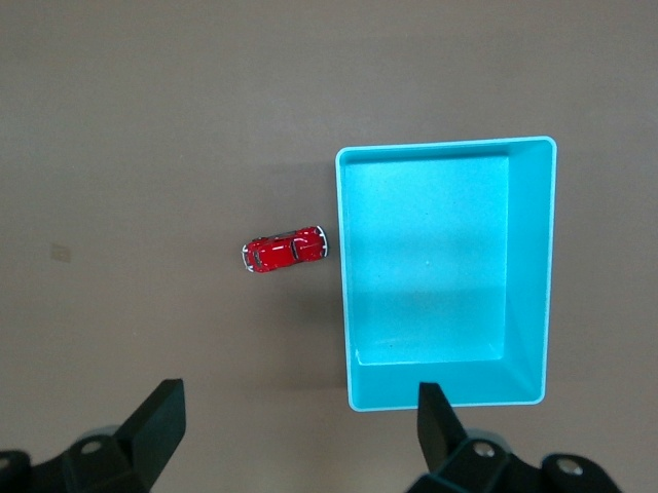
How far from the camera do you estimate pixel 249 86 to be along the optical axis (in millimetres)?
522

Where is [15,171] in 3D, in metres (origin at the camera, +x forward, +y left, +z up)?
(0.549, 0.440, 0.108)

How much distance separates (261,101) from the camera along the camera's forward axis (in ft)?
1.721

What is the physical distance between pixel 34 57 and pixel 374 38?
44.9cm

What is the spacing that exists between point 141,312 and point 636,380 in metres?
0.736

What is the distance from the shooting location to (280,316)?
578 millimetres

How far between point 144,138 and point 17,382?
0.429 metres

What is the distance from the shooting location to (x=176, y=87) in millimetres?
524

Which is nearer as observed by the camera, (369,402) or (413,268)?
(369,402)

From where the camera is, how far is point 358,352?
0.584 m

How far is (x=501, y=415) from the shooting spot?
59.6 cm

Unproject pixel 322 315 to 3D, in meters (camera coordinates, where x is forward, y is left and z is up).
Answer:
(0.576, 0.013, -0.098)

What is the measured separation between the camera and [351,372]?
50.5cm

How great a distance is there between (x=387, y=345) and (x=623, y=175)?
397 millimetres

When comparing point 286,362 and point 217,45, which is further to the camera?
point 286,362

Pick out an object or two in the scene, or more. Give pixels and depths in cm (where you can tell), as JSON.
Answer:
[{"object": "toy", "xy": [283, 250], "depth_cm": 51.9}, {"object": "empty box", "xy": [341, 277]}]

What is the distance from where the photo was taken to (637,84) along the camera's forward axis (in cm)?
50.9

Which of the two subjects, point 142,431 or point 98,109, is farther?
point 98,109
